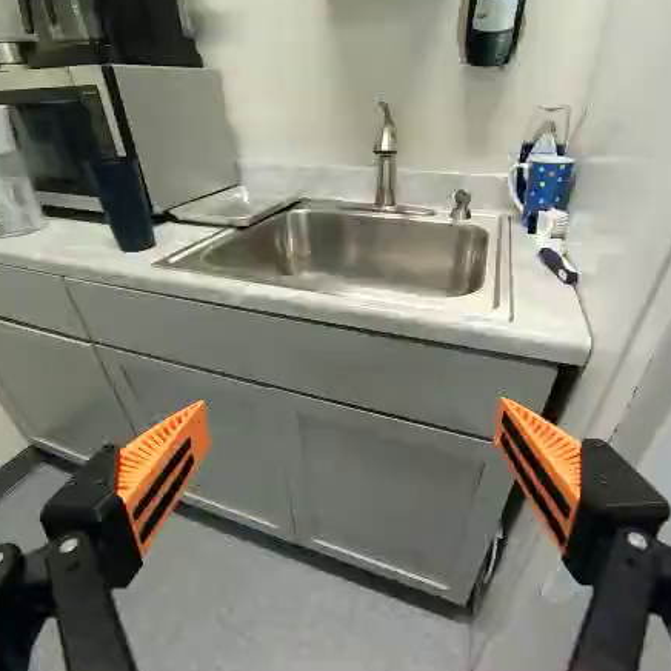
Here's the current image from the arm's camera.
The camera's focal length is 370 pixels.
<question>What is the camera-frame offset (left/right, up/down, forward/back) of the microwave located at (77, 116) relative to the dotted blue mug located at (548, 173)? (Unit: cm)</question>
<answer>Left: 97.0 cm, up: 12.5 cm, forward: 0.7 cm</answer>
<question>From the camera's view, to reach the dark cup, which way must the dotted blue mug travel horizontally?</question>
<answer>Left</answer>
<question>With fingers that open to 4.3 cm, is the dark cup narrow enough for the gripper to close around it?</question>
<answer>Nope</answer>
